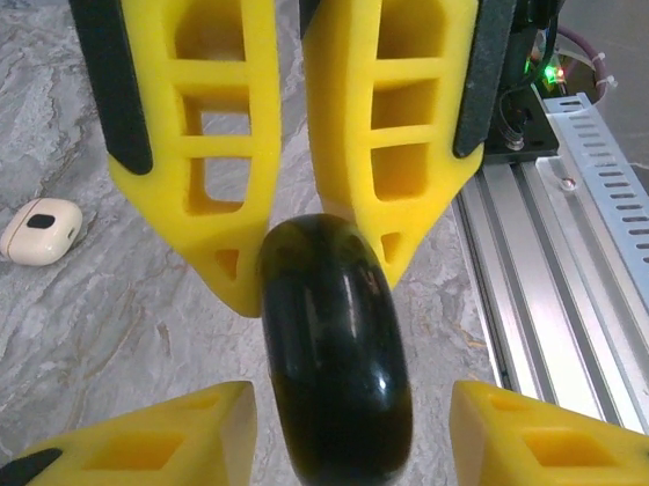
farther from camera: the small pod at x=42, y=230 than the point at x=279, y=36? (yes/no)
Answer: no
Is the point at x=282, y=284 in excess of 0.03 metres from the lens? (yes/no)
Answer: yes
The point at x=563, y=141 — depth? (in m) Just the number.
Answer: 0.354
